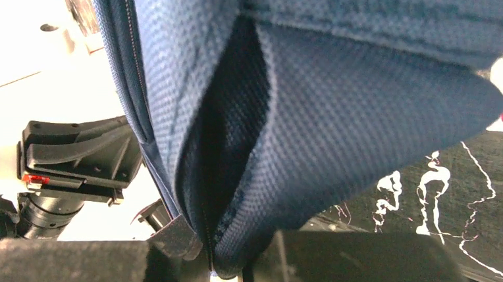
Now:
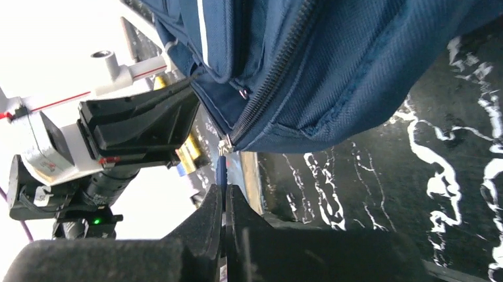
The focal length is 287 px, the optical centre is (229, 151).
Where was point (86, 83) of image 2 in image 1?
[36, 63]
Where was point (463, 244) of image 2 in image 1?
[397, 222]
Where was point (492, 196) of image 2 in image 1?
[423, 195]
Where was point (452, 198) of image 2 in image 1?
[395, 193]
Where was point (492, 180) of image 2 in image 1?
[425, 184]
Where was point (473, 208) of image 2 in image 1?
[409, 201]
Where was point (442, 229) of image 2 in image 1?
[383, 212]
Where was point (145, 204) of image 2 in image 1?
hidden
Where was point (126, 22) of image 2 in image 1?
out of view
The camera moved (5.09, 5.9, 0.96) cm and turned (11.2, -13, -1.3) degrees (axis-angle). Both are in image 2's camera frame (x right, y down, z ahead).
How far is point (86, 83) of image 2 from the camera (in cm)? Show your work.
In image 1: (36, 63)
Lens distortion: small
Without the rotation = (36, 63) rotated by (-11.2, 13, 1.3) degrees = (126, 125)
Shift in y = 125 - 83 = 42 px
Pixels from centre = 125 - 151 = -26 px
Depth = (focal length · move down - pixels from centre · move ahead) / shift = (287 · 5.9 - (-26) · 0.96) / 42 = (1693.3 - (-24.96)) / 42 = 1718.26 / 42 = 40.9 cm
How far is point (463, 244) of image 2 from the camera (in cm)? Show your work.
In image 1: (397, 222)
Lens distortion: small
Without the rotation = (397, 222) rotated by (-11.2, 13, 1.3) degrees = (518, 313)
Shift in y = 313 - 244 = 69 px
Pixels from centre = 313 - 151 = 162 px
Depth = (focal length · move down - pixels from centre · move ahead) / shift = (287 · 5.9 - 162 · 0.96) / 69 = (1693.3 - 155.52) / 69 = 1537.78 / 69 = 22.3 cm
